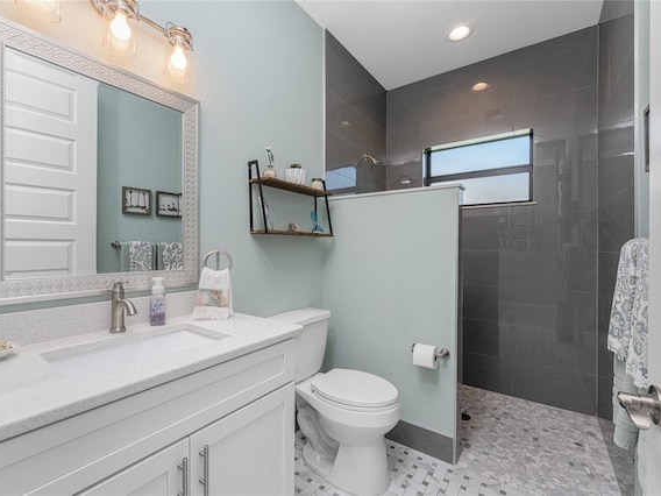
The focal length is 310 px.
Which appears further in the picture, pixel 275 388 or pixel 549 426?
pixel 549 426

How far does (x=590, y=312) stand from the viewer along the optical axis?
2192 mm

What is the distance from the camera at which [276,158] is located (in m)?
1.84

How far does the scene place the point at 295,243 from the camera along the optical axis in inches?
77.9

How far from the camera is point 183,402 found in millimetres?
821

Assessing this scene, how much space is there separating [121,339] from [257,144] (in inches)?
44.7

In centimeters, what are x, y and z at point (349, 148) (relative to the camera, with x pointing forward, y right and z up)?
(248, 15, 79)

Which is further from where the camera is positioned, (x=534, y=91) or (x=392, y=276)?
(x=534, y=91)

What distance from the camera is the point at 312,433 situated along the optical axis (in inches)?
68.2

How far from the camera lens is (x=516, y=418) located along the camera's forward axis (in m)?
2.17

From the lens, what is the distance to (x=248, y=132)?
1.66m

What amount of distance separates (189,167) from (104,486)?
3.70 feet

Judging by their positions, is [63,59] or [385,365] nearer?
[63,59]

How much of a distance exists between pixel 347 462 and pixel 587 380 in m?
1.85

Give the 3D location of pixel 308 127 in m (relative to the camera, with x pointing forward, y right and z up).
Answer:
(2.09, -0.15, 0.81)

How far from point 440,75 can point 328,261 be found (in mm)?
2010

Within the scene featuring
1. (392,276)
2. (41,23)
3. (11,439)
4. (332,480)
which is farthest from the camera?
(392,276)

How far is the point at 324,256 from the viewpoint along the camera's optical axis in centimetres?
219

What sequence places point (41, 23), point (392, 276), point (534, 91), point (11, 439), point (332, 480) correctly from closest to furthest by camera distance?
point (11, 439)
point (41, 23)
point (332, 480)
point (392, 276)
point (534, 91)

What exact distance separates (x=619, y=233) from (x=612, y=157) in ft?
1.56

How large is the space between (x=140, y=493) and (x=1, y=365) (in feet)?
1.55

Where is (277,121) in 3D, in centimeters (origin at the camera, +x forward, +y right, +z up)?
(185, -31, 75)

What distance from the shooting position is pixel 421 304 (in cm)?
179
